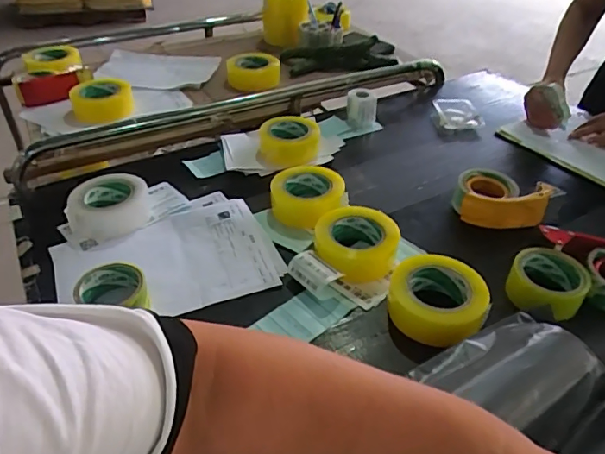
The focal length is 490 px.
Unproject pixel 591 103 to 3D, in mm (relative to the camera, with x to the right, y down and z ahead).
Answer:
(815, -349, 1384)

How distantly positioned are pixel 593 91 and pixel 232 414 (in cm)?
144.7

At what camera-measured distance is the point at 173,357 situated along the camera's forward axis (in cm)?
28.6

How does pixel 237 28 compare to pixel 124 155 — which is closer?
pixel 124 155

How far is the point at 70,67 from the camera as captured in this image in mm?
1101

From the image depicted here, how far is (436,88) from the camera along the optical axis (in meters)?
1.416

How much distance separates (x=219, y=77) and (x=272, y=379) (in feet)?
3.706

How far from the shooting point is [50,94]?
1.067 m

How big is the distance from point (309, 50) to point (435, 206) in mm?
668

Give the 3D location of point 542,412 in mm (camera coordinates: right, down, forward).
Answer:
(247, 190, 505)

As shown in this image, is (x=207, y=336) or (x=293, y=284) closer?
(x=207, y=336)

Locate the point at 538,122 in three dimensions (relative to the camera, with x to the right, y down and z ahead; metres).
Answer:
(0.556, -0.245, 1.154)

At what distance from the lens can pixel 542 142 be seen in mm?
1109

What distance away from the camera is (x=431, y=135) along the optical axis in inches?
45.99

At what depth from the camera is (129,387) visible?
0.257 metres

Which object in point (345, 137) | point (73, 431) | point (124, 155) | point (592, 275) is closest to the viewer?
point (73, 431)

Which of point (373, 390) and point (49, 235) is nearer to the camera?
point (373, 390)

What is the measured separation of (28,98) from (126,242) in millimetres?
503

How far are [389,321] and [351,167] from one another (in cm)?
43.4

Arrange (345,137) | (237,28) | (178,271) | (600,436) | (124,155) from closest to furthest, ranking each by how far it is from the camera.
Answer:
(600,436) < (178,271) < (124,155) < (345,137) < (237,28)

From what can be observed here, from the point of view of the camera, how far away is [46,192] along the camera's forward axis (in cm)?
91.3

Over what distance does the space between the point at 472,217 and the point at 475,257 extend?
0.237 ft

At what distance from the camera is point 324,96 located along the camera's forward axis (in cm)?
125.7
